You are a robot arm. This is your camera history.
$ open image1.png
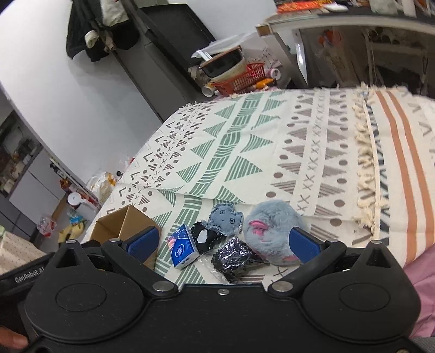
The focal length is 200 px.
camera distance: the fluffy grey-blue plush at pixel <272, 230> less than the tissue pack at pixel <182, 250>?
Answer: yes
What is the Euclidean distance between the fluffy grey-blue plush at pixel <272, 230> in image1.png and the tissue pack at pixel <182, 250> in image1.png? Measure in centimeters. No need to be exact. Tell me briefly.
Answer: The distance is about 16 cm.
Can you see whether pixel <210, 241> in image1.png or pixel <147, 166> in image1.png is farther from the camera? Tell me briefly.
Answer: Pixel <147, 166> in image1.png is deeper.
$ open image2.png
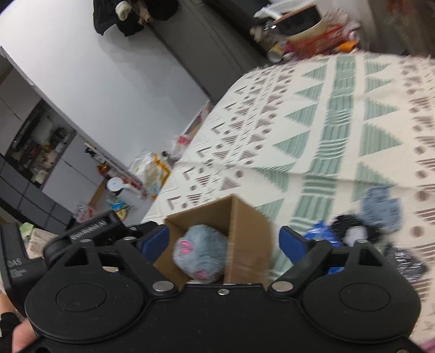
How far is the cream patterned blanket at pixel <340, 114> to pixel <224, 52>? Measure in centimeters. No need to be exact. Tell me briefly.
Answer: roughly 114 cm
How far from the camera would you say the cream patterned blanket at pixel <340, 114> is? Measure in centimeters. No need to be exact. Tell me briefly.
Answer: About 33 cm from the camera.
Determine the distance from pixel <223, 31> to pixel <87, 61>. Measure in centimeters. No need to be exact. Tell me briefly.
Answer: About 98 cm, straight-line.
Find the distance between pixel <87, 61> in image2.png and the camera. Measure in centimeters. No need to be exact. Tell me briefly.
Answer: It's roughly 95 cm from the lens.
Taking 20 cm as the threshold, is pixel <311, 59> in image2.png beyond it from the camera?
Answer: yes
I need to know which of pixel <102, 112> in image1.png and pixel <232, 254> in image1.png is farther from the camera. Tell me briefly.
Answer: It's pixel <102, 112> in image1.png.
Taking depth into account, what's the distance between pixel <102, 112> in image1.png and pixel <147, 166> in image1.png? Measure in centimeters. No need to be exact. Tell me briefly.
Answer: Approximately 110 cm.
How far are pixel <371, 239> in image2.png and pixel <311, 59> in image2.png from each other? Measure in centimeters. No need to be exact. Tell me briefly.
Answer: Roughly 53 cm.
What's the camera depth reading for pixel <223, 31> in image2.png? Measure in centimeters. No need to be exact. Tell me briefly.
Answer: Estimated at 63 cm.
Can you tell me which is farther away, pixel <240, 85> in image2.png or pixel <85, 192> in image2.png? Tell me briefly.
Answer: It's pixel <85, 192> in image2.png.
